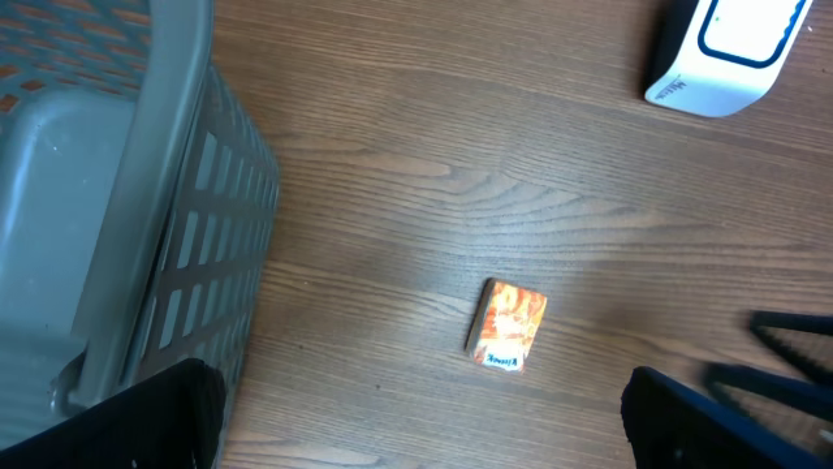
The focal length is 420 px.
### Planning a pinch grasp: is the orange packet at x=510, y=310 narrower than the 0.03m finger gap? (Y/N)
N

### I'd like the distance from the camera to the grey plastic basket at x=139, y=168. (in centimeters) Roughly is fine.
12cm

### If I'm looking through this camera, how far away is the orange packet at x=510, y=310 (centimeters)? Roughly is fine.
38cm

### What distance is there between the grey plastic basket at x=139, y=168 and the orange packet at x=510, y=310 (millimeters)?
318mm

